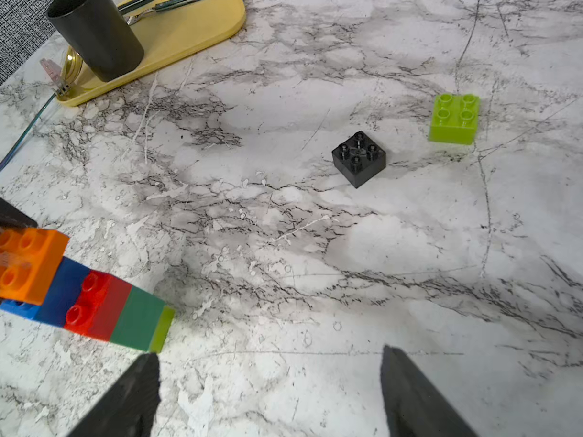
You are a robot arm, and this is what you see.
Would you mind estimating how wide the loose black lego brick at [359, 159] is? Approximately 3.6 cm
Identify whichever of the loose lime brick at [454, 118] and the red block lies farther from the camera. The loose lime brick
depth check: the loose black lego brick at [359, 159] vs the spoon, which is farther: The spoon
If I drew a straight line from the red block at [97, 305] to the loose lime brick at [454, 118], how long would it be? Approximately 27.9 cm
